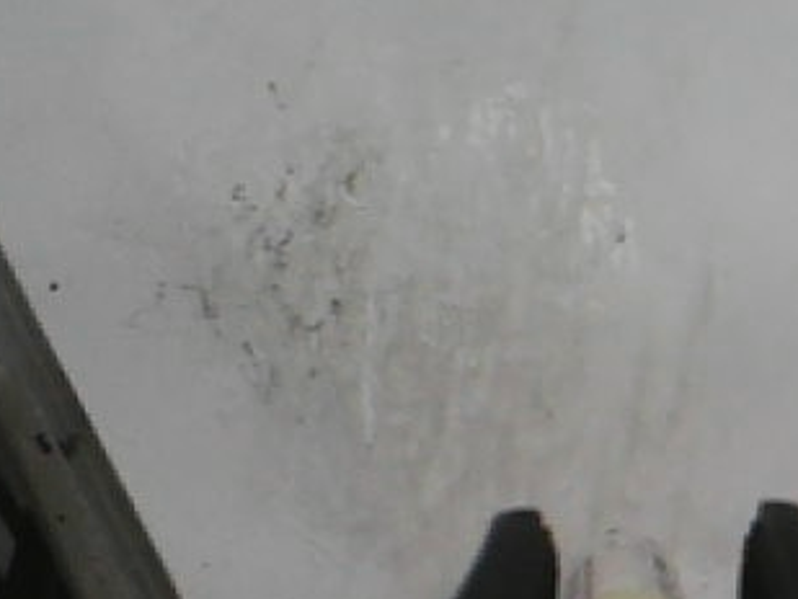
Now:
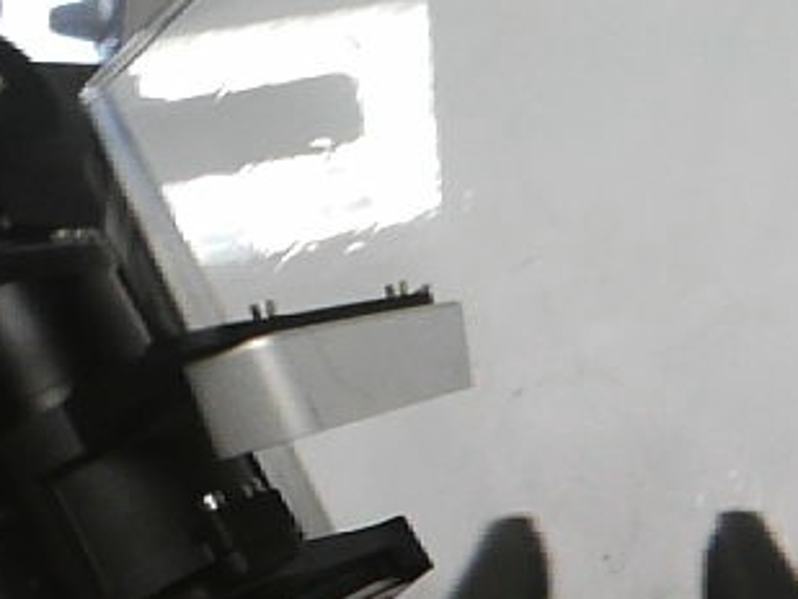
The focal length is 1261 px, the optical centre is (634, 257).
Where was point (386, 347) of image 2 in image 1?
moved
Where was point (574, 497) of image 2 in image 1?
[231, 6]
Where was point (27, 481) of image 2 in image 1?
moved
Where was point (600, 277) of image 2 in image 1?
out of view
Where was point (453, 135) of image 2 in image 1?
out of view
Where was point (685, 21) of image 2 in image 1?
out of view
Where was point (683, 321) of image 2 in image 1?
out of view
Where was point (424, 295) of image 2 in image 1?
moved
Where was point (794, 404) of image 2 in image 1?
out of view
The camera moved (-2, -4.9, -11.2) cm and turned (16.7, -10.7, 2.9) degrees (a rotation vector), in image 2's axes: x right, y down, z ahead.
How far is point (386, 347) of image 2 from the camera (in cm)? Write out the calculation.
In image 1: it moved, so can't triangulate
Depth ≈ 27.3 cm
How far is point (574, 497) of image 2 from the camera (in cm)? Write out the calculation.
In image 1: (231, 6)
Lens distortion: small
Without the rotation = (231, 6) rotated by (-16.7, 10.7, -2.9) degrees = (481, 394)
Parallax in y = 394 − 497 = -103 px
Pixels from centre = 394 − 257 = 137 px
Depth = (focal length × move down − pixels from centre × move ahead) ÷ parallax = (1261 × (-4.9) − 137 × (-11.2)) ÷ (-103) = (-6178.9 − (-1534.4)) ÷ (-103) = -4644.5 ÷ (-103) = 45.1 cm
